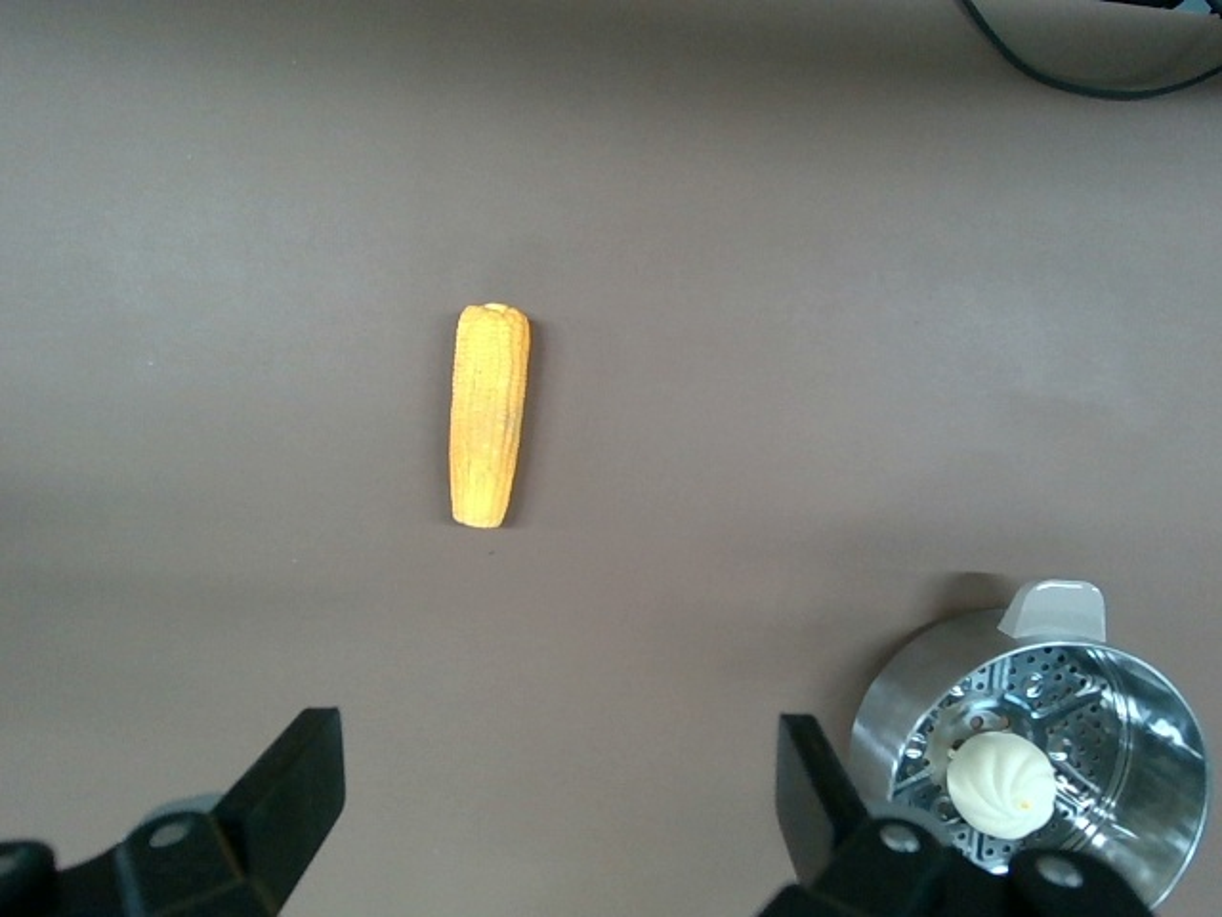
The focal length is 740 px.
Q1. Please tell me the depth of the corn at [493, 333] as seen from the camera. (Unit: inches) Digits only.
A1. 19.4

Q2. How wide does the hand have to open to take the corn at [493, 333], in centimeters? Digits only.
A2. 4.7

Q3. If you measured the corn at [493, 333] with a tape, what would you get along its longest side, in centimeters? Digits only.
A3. 15.4

